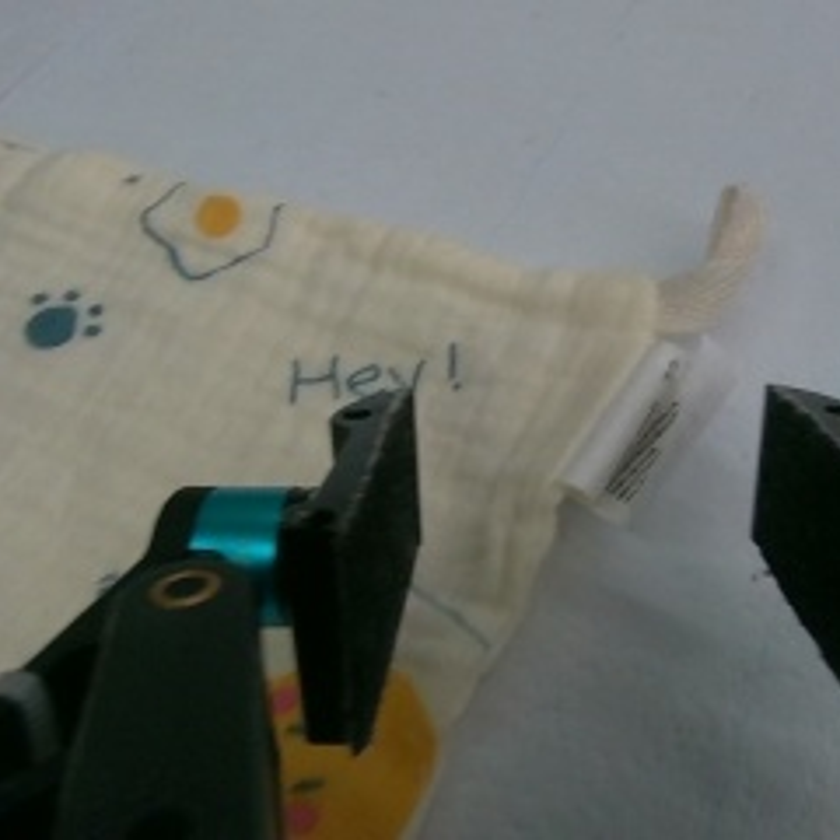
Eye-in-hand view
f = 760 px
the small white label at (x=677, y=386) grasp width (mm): 15
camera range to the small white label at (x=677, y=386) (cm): 13.8
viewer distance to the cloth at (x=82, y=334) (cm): 15.0
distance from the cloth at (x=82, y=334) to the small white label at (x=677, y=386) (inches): 4.6
